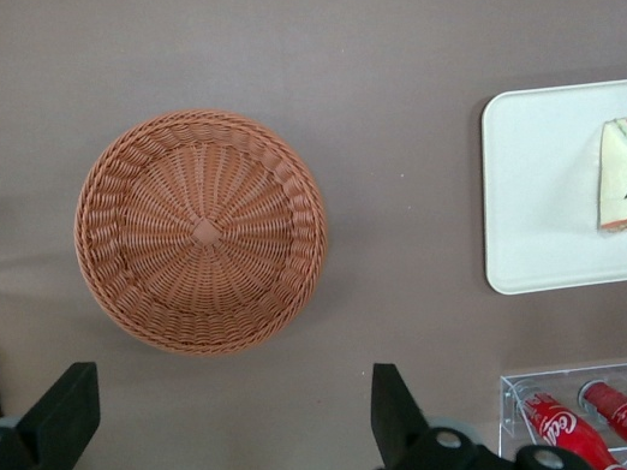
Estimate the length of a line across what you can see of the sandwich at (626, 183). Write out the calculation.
True size ≈ 14.0 cm
Edges: (626, 119), (626, 228)
Apparent size = 228 - 119 = 109 px
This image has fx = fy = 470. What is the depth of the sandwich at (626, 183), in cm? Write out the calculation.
Distance from the camera = focal length * true size / apparent size = 470 * 14.0 / 109 = 60.4 cm
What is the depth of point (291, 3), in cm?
55.9
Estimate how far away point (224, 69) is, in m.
0.568
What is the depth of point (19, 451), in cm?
10.3
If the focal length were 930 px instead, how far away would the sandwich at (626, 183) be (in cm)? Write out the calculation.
Distance from the camera = focal length * true size / apparent size = 930 * 14.0 / 109 = 119.4 cm
